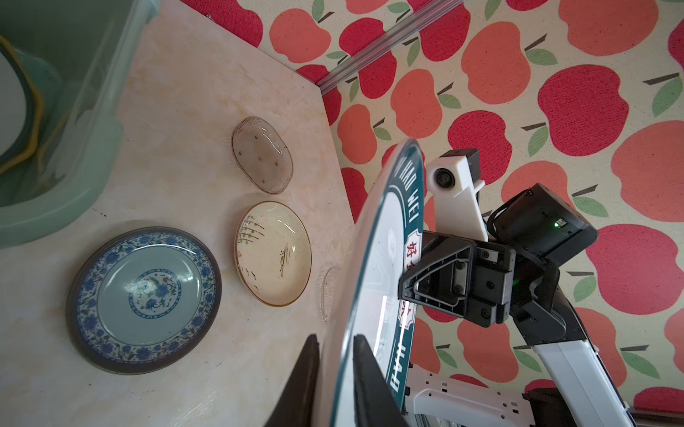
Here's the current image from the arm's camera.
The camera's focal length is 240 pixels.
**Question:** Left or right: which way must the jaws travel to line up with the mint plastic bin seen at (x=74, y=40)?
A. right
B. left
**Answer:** B.

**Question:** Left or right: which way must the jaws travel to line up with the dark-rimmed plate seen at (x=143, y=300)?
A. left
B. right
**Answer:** A.

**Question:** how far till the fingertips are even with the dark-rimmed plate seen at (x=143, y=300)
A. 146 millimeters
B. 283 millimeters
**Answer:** A.

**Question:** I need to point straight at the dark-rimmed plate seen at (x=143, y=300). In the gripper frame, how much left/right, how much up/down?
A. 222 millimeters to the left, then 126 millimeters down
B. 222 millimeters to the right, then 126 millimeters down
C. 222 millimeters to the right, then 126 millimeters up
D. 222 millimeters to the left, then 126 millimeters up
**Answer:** A.

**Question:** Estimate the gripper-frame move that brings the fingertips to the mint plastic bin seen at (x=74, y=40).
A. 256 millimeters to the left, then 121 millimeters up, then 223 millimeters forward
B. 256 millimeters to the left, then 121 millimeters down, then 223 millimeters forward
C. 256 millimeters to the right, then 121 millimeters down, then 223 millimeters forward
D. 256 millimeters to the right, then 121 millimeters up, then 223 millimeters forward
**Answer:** A.

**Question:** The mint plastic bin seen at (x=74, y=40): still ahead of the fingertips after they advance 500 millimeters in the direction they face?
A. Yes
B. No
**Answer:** B.

